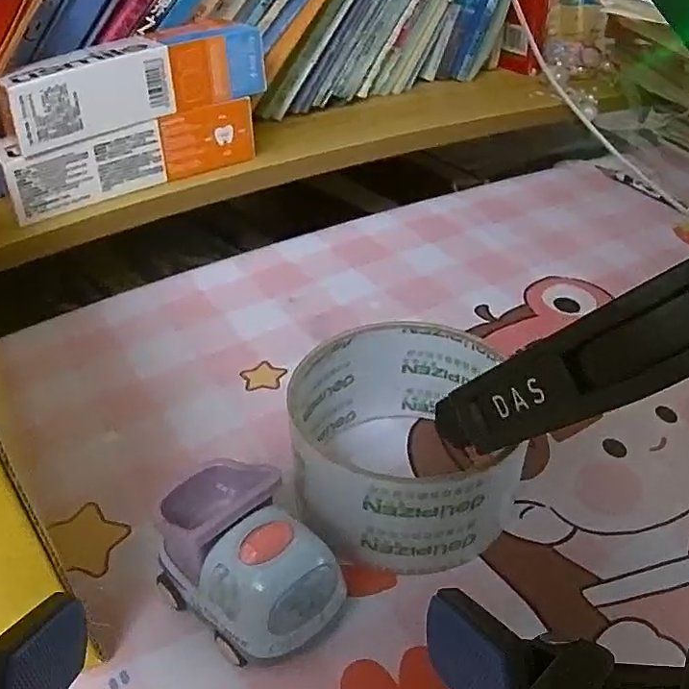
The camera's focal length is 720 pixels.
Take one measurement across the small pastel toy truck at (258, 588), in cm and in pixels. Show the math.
True size ≈ 6.3 cm
Edges: (186, 478), (300, 651)
Apparent size = √((300 - 186)² + (651 - 478)²) = 207 px
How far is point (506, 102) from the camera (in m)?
0.467
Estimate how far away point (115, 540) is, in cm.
25.6
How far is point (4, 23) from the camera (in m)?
0.340
